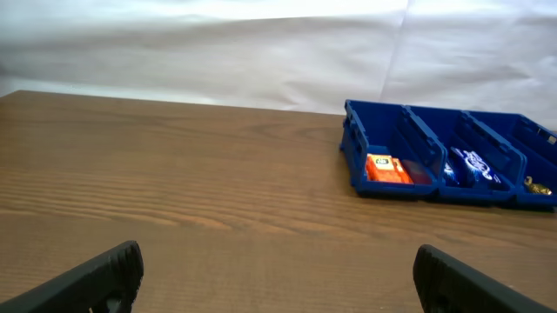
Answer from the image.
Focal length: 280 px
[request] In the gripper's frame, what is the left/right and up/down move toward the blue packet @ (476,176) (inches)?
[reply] Right by 9.7in; down by 4.3in
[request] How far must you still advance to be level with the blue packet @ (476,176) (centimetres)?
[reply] 25.8cm
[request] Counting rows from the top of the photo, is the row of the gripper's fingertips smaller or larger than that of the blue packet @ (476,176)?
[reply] Larger
